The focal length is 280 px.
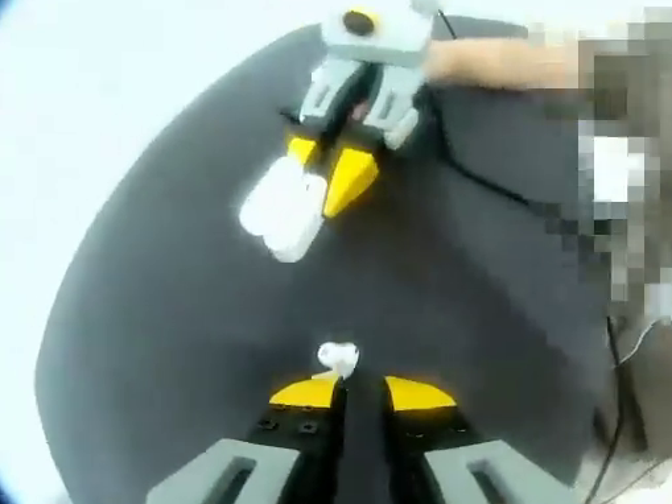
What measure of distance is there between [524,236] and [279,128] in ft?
0.873

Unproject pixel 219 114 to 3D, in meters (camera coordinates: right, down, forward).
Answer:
(-0.190, -0.216, 0.378)

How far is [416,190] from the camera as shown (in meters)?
0.190

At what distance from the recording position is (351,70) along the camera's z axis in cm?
18.2

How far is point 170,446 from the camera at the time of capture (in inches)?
5.50

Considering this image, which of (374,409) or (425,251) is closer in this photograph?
(374,409)

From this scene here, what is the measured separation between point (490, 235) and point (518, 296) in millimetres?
43

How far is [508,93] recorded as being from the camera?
0.227m

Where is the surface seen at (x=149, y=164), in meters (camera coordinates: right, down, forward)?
(-0.320, -0.145, 0.380)

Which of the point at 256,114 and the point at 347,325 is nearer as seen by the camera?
the point at 347,325

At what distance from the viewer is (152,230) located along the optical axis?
0.269m

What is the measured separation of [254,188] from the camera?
24.4 cm

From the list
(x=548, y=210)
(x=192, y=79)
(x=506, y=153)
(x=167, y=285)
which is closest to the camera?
(x=548, y=210)

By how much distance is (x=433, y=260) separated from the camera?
0.159m

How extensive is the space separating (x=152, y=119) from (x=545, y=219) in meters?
0.659

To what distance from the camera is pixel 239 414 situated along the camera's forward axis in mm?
143

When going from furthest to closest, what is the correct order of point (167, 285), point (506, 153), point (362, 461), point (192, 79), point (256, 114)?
1. point (192, 79)
2. point (256, 114)
3. point (167, 285)
4. point (506, 153)
5. point (362, 461)

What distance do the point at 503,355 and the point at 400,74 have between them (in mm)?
196

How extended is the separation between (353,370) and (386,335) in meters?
0.026

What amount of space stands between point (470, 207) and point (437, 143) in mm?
74

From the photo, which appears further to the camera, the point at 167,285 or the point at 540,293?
the point at 167,285

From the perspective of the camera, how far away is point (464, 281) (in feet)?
0.482

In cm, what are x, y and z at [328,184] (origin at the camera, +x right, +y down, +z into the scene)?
(-0.6, -4.5, 18.3)
